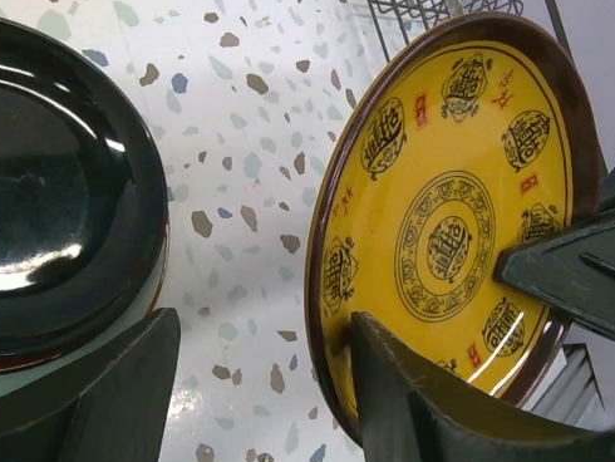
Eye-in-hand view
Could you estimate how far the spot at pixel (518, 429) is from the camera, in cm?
Around 6.5 cm.
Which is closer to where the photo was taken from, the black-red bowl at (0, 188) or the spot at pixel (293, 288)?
The black-red bowl at (0, 188).
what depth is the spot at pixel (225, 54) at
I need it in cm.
Around 36.8 cm.
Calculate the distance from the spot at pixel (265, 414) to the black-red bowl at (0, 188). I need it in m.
Around 0.213 m.
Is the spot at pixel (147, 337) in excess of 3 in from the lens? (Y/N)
Y.
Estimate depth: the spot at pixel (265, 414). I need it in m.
Around 0.326 m.
